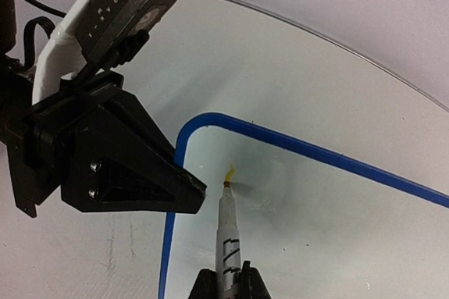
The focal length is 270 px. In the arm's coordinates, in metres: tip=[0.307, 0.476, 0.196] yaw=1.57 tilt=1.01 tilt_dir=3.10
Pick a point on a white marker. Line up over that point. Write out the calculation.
White marker: pixel (228, 259)
Where the gripper would land: (220, 287)
Error right in the picture ≈ -0.002 m
Error up in the picture ≈ 0.008 m
Picture right, in the arm's axes = (cos(yaw), sin(yaw)) = (cos(1.57), sin(1.57)) = (0.001, 1.000)
Picture up, in the arm's axes = (-sin(yaw), cos(yaw)) = (-1.000, 0.001)
Move = error right × picture right + error up × picture up = -0.002 × (0.001, 1.000) + 0.008 × (-1.000, 0.001) = (-0.008, -0.002) m
New position = tip + move = (0.307, 0.476) + (-0.008, -0.002) = (0.299, 0.474) m
Length of the move = √((-0.008)² + (-0.002)²) = 0.008 m
Lined up to begin with (within 0.02 m)? 0.008 < 0.02, so yes
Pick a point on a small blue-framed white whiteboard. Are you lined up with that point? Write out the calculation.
Small blue-framed white whiteboard: pixel (332, 161)
Where the gripper would land: (220, 287)
Error right in the picture ≈ 0.049 m
Error up in the picture ≈ 0.052 m
Picture right, in the arm's axes = (cos(yaw), sin(yaw)) = (cos(1.57), sin(1.57)) = (0.001, 1.000)
Picture up, in the arm's axes = (-sin(yaw), cos(yaw)) = (-1.000, 0.001)
Move = error right × picture right + error up × picture up = 0.049 × (0.001, 1.000) + 0.052 × (-1.000, 0.001) = (-0.052, 0.049) m
New position = tip + move = (0.307, 0.476) + (-0.052, 0.049) = (0.255, 0.525) m
Length of the move = √((-0.052)² + 0.049²) = 0.071 m
Lined up (within 0.02 m)? 0.071 ≥ 0.02, so no
